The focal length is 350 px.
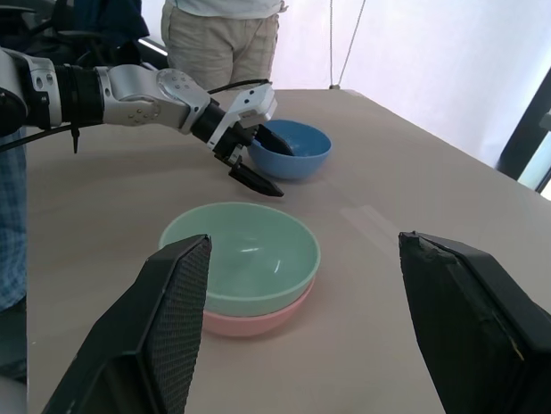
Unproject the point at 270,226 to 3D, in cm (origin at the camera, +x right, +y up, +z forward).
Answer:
(-0.5, -1.9, 35.2)

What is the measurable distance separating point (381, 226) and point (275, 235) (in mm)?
181

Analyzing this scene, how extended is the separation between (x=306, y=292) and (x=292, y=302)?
0.062 ft

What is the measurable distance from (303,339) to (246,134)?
0.811ft

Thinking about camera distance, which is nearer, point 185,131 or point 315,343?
point 315,343

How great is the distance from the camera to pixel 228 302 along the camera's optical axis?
0.251 meters

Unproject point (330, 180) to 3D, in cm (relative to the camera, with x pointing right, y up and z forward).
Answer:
(8.5, 4.1, 54.2)

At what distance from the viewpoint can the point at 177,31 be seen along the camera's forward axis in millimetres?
923

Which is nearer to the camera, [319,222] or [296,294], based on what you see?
[296,294]

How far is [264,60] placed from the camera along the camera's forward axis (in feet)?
3.225

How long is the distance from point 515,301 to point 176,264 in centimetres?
6.7

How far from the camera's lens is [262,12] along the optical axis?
93.6 centimetres

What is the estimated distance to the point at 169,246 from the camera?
89 millimetres

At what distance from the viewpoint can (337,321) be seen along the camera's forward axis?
326 mm

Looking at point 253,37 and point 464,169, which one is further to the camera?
point 253,37

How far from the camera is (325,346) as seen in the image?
0.992ft

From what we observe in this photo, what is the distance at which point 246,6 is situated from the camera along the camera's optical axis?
36.32 inches

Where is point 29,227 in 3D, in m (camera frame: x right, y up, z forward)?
(-0.253, -0.021, 0.354)

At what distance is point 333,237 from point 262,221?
11.8cm

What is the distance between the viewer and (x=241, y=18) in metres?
0.928

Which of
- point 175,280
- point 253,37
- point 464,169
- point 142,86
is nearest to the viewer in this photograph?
point 175,280

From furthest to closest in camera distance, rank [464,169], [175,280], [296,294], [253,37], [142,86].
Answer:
[253,37], [464,169], [142,86], [296,294], [175,280]

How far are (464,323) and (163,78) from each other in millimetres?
419
